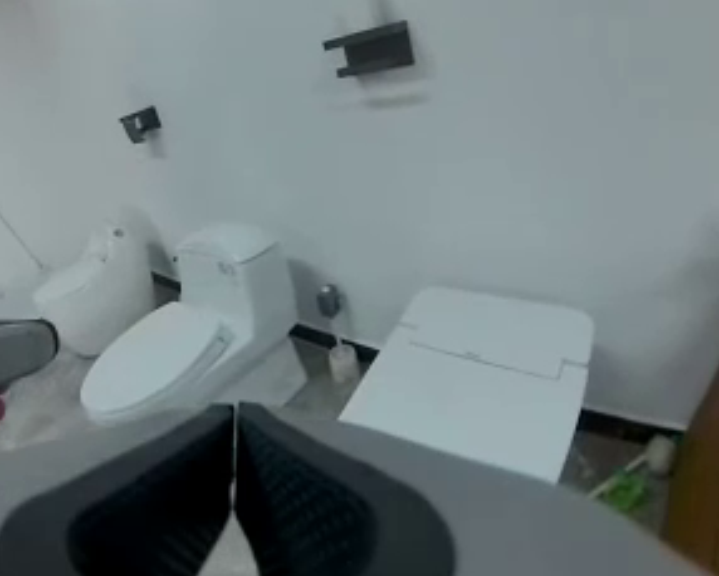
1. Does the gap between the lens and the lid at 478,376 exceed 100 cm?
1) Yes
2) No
2)
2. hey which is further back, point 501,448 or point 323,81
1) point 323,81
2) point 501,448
1)
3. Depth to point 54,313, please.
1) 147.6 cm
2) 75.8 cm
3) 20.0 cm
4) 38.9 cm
1)
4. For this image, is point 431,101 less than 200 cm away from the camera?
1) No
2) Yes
2)
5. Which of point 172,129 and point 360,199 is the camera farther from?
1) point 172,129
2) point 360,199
1)
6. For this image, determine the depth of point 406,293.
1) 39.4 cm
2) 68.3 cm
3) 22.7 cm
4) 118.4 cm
4)
